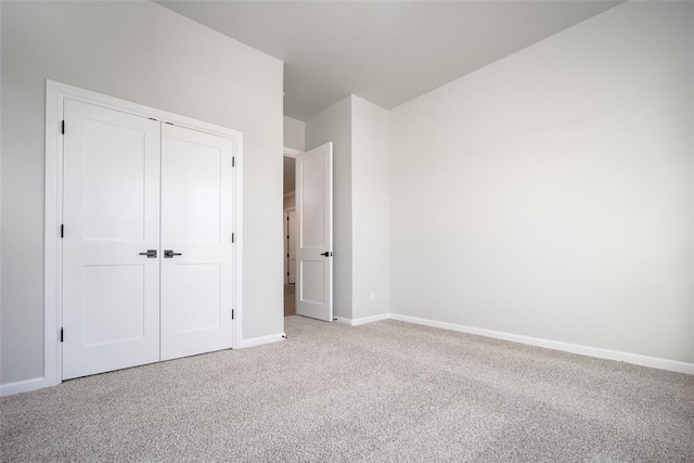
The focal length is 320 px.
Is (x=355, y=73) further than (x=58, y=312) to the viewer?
Yes

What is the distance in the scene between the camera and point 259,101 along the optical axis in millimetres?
3311

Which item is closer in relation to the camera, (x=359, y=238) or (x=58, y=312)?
(x=58, y=312)

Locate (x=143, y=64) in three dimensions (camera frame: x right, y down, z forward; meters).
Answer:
(-1.65, -1.36, 2.60)

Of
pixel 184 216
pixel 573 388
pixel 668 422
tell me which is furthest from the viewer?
pixel 184 216

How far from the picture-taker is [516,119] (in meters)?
3.34

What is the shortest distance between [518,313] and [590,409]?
1489 millimetres

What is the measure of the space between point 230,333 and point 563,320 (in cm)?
312

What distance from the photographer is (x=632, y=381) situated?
225 cm

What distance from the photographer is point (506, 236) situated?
339cm

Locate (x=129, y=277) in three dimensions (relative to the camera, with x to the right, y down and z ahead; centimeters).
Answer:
(-171, 36, 251)

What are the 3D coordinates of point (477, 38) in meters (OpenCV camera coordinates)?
(1.28, -1.89, 3.12)

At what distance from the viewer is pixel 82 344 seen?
7.54 ft

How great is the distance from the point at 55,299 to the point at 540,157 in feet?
13.8

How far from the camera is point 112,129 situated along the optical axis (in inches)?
97.3

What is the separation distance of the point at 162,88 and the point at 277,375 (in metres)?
2.53

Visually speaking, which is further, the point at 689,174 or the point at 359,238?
the point at 359,238

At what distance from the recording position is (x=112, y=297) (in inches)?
95.9

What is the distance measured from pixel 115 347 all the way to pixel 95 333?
17cm

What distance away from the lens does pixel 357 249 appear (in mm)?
4246

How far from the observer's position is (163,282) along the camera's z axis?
8.75ft

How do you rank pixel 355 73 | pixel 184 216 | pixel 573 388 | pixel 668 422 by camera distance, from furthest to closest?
pixel 355 73 → pixel 184 216 → pixel 573 388 → pixel 668 422

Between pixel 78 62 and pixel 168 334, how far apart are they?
2.17 m
